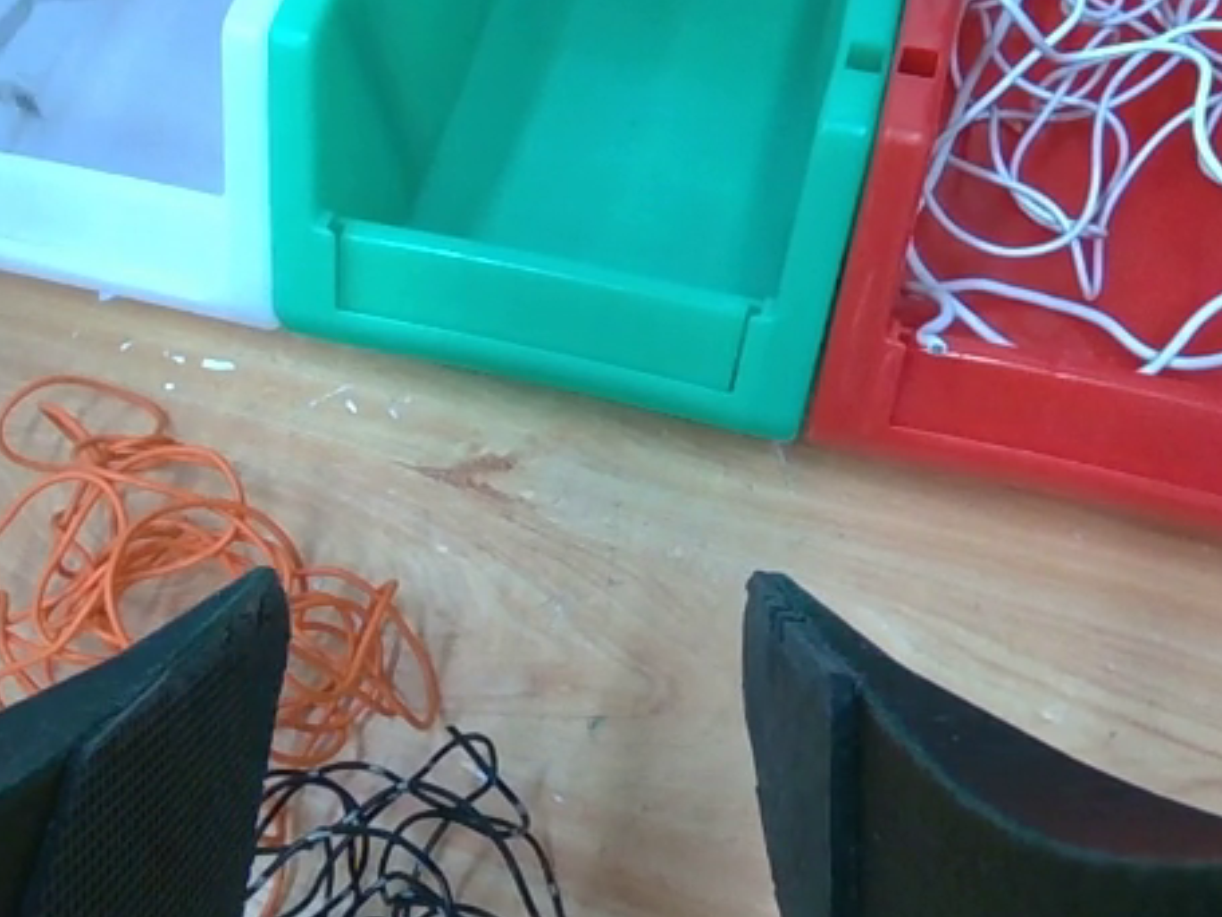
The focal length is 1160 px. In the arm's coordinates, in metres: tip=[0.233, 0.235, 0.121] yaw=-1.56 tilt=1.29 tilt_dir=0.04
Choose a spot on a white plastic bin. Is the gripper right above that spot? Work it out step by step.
White plastic bin: pixel (95, 191)
Where the gripper would land: (587, 752)
Gap right in the picture ≈ -0.110 m
Gap up in the picture ≈ 0.120 m
Picture right, in the arm's axes = (cos(yaw), sin(yaw)) = (cos(-1.56), sin(-1.56)) = (0.011, -1.000)
Picture up, in the arm's axes = (-sin(yaw), cos(yaw)) = (1.000, 0.011)
Move = gap right × picture right + gap up × picture up = -0.110 × (0.011, -1.000) + 0.120 × (1.000, 0.011) = (0.119, 0.111) m
Target = tip + move = (0.233, 0.235) + (0.119, 0.111) = (0.352, 0.346) m
Length of the move = √(0.119² + 0.111²) = 0.163 m
Lined up (within 0.02 m)? 0.163 ≥ 0.02, so no
